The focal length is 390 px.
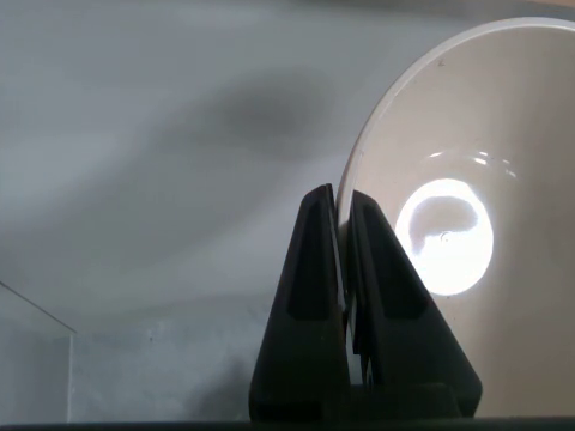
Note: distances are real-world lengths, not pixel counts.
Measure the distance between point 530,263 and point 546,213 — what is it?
23 mm

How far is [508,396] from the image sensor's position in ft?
0.470

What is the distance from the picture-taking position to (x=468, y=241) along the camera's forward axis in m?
0.168

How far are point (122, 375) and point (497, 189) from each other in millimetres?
726

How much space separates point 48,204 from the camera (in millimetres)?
252

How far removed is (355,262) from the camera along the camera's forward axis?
9.2 centimetres

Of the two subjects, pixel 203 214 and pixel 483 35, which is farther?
pixel 203 214

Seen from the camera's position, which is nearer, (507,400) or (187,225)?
(507,400)

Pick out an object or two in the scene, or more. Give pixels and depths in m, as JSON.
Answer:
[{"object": "bowl", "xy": [551, 240], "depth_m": 0.162}]

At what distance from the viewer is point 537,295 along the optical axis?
161 mm

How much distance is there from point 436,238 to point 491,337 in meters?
0.047

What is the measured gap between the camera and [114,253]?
1.143 feet

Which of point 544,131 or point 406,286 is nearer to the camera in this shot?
point 406,286

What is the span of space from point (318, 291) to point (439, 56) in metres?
0.083

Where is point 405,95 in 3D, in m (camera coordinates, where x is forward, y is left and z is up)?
(0.125, -0.038, 0.039)

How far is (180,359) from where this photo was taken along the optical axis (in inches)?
29.17

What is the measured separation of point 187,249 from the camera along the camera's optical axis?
38.2 centimetres

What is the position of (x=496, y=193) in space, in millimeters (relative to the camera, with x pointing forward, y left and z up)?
(166, -92, 10)
